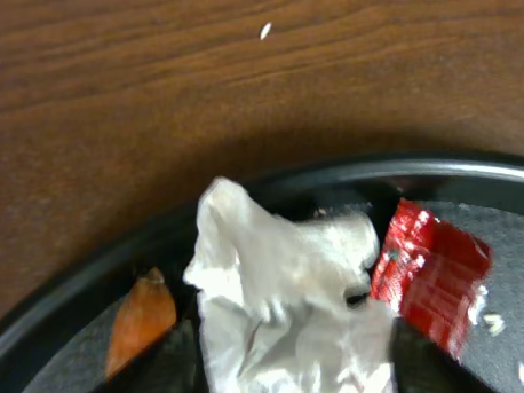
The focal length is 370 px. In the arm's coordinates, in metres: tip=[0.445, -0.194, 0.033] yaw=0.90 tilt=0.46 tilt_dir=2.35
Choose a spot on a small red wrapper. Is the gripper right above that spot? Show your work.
Small red wrapper: pixel (429, 276)
Spot straight below the gripper: (288, 320)
Offset right in the image: about 0.046 m
Offset up in the image: about 0.011 m
Image right, in the arm's axes = (cos(yaw), sin(yaw)) = (cos(0.90), sin(0.90)) = (0.622, 0.783)
Image up, in the arm's axes = (-sin(yaw), cos(yaw)) = (-0.783, 0.622)
Move = offset right * image right + offset up * image up = 0.046 * (0.622, 0.783) + 0.011 * (-0.783, 0.622) = (0.020, 0.043) m
Goal = tip + move = (0.445, -0.194) + (0.020, 0.043) = (0.465, -0.151) m
Distance to move = sqrt(0.020^2 + 0.043^2) = 0.047 m
Lined up (within 0.02 m)? 0.047 >= 0.02, so no
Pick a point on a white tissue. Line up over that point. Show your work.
White tissue: pixel (295, 348)
Spot straight below the gripper: (288, 320)
Offset right in the image: about 0.003 m
Offset up in the image: about -0.008 m
Image right, in the arm's axes = (cos(yaw), sin(yaw)) = (cos(0.90), sin(0.90)) = (0.622, 0.783)
Image up, in the arm's axes = (-sin(yaw), cos(yaw)) = (-0.783, 0.622)
Move = offset right * image right + offset up * image up = 0.003 * (0.622, 0.783) + (-0.008) * (-0.783, 0.622) = (0.008, -0.003) m
Goal = tip + move = (0.445, -0.194) + (0.008, -0.003) = (0.453, -0.197) m
Distance to move = sqrt(0.008^2 + (-0.003)^2) = 0.009 m
Lined up before the move (within 0.02 m)? 0.009 < 0.02, so yes
